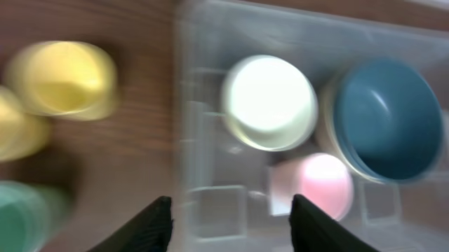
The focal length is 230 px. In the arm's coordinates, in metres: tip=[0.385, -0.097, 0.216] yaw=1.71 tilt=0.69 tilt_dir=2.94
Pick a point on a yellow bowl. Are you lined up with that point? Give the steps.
Yellow bowl: pixel (61, 72)
Spot straight below the gripper: (180, 180)
Gap right in the image ≈ -0.138 m
Gap up in the image ≈ 0.118 m
Image right, in the arm's axes = (cos(yaw), sin(yaw)) = (cos(1.71), sin(1.71)) = (-0.139, 0.990)
Image up, in the arm's axes = (-sin(yaw), cos(yaw)) = (-0.990, -0.139)
Move = gap right × image right + gap up × image up = -0.138 × (-0.139, 0.990) + 0.118 × (-0.990, -0.139) = (-0.098, -0.153) m
New position = tip + move = (0.385, -0.097) + (-0.098, -0.153) = (0.287, -0.250) m
Length of the move = √((-0.098)² + (-0.153)²) = 0.182 m
Lined up (within 0.02 m)? 0.182 ≥ 0.02, so no
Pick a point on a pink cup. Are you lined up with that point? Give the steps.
Pink cup: pixel (313, 176)
Spot straight below the gripper: (180, 180)
Gap right in the image ≈ 0.147 m
Gap up in the image ≈ 0.009 m
Image right, in the arm's axes = (cos(yaw), sin(yaw)) = (cos(1.71), sin(1.71)) = (-0.139, 0.990)
Image up, in the arm's axes = (-sin(yaw), cos(yaw)) = (-0.990, -0.139)
Move = gap right × image right + gap up × image up = 0.147 × (-0.139, 0.990) + 0.009 × (-0.990, -0.139) = (-0.029, 0.144) m
New position = tip + move = (0.385, -0.097) + (-0.029, 0.144) = (0.356, 0.047) m
Length of the move = √((-0.029)² + 0.144²) = 0.147 m
Lined up (within 0.02 m)? 0.147 ≥ 0.02, so no
